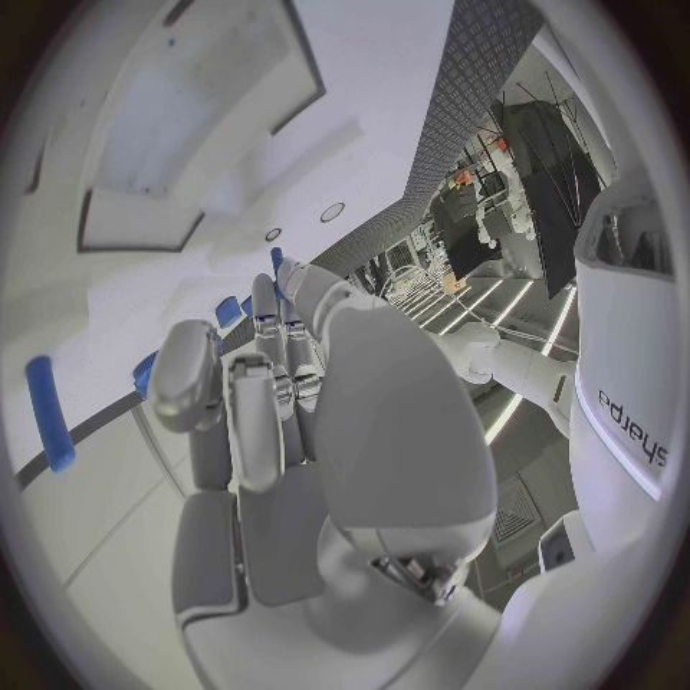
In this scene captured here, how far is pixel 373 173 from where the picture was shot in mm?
129

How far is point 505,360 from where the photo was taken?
34.7 centimetres

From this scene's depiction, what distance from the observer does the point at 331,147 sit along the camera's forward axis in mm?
81

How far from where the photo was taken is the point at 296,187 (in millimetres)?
94

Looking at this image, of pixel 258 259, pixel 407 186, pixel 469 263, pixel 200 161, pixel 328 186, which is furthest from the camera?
pixel 469 263

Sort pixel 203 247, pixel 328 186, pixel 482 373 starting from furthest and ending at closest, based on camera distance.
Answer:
pixel 482 373 > pixel 328 186 > pixel 203 247

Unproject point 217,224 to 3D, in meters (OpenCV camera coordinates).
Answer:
(-0.061, -0.048, 0.080)

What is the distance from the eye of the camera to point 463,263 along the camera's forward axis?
2.374m

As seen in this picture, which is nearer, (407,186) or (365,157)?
(365,157)

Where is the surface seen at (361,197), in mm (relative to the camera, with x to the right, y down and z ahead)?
(22, -108, 158)

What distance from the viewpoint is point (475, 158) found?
125.2 cm

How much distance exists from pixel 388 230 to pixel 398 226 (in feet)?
0.094

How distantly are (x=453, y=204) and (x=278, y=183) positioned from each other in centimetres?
184.4

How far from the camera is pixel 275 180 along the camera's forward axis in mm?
79

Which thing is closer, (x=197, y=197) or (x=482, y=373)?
(x=197, y=197)

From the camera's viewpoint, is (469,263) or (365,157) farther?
(469,263)

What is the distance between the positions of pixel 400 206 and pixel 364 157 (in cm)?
18.4

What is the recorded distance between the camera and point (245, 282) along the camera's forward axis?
0.164 metres

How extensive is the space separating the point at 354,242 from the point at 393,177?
15.8cm

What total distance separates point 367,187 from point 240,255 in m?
0.112

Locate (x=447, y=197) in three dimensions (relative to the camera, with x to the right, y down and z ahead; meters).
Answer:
(0.951, -1.015, 1.338)

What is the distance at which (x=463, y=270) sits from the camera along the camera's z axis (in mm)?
2407
